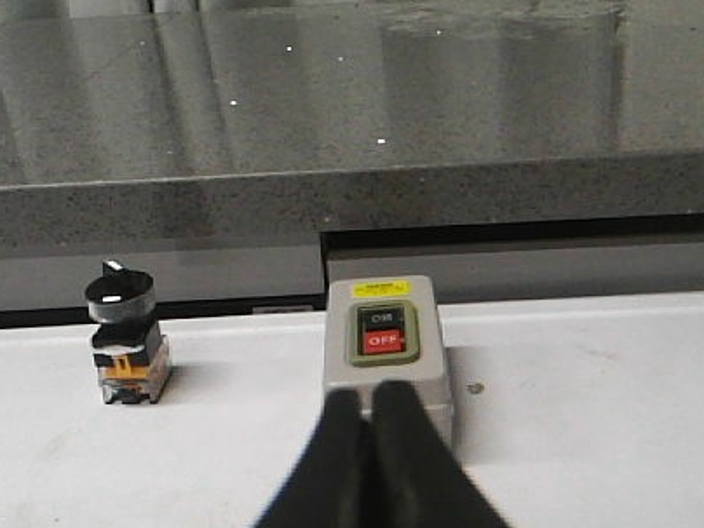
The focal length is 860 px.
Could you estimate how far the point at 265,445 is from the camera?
43.2 centimetres

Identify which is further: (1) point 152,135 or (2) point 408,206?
(1) point 152,135

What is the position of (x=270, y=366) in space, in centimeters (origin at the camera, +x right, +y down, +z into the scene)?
(-4.6, 5.8, 49.4)

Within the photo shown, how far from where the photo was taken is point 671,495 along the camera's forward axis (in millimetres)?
380

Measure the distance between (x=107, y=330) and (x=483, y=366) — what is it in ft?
0.667

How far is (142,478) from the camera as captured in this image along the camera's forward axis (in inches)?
16.37

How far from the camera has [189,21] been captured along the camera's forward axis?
3.299 ft

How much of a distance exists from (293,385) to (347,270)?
9.9cm

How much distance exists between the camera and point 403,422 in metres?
0.100

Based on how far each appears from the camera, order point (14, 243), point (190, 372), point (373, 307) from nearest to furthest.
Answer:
point (373, 307) < point (190, 372) < point (14, 243)

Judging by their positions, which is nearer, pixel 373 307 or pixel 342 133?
pixel 373 307

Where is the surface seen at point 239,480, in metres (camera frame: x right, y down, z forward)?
(-0.053, 0.101, 0.411)

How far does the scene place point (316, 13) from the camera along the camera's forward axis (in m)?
1.012

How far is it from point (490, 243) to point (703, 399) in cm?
15.7

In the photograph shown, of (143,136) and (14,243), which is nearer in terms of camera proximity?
(14,243)

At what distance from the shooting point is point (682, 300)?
0.530 metres

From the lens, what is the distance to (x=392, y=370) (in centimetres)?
39.3

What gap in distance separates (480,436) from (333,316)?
0.094 metres

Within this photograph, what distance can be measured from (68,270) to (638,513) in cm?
36.2

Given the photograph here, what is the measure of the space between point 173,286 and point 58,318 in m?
0.078

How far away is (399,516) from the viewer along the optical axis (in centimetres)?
8.2

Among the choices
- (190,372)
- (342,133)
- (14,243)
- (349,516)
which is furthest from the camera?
(342,133)

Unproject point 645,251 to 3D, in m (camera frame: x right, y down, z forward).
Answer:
(0.181, -0.008, 0.529)
